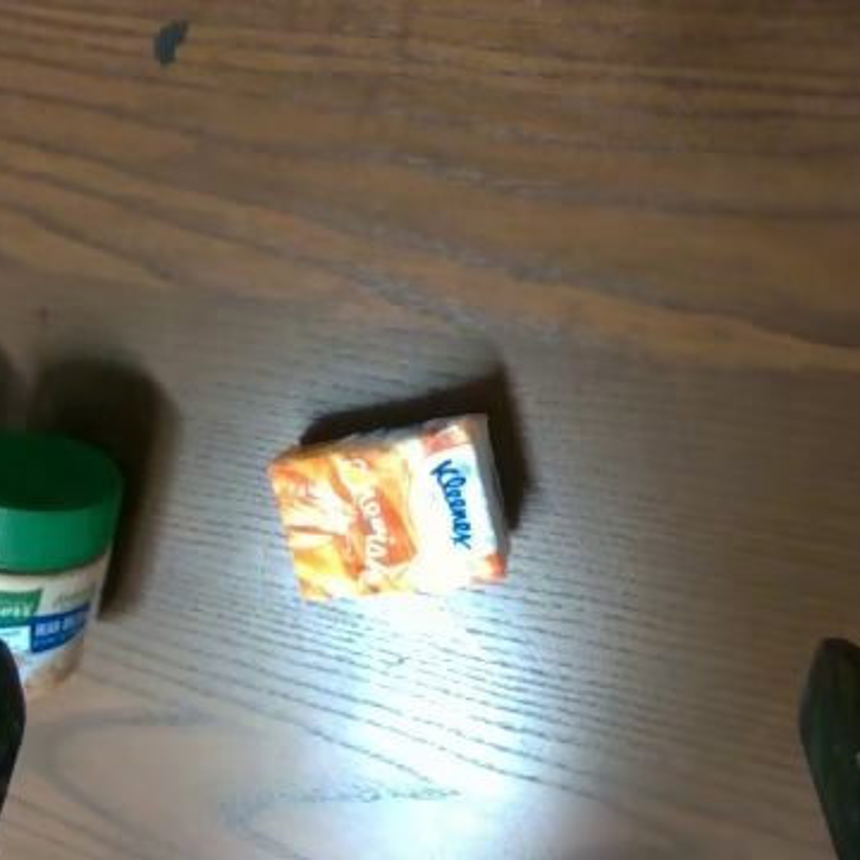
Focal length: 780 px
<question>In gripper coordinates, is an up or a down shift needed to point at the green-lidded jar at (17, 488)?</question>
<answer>Down</answer>
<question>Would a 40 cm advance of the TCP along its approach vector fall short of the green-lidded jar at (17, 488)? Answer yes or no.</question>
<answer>No</answer>
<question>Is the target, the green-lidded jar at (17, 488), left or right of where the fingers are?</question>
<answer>Left</answer>
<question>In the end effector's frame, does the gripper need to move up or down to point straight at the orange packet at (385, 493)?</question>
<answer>Down</answer>
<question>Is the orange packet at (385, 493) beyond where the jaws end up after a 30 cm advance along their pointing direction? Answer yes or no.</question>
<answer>No</answer>
